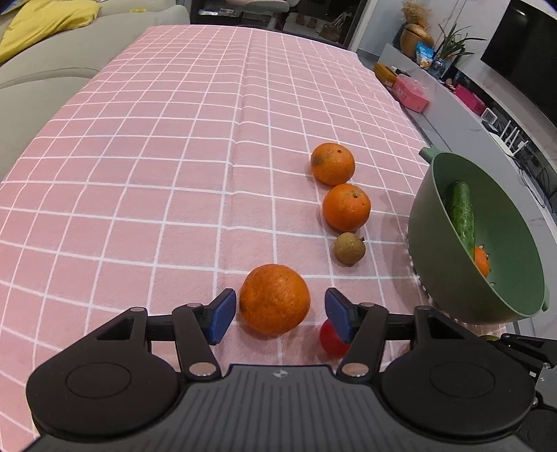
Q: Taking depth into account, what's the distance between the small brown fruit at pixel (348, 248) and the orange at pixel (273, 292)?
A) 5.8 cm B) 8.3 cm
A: B
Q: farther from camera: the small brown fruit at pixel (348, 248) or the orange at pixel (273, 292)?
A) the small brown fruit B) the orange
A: A
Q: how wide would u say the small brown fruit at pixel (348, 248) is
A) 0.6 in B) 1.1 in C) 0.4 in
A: B
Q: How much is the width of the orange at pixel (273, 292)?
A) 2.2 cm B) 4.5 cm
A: B
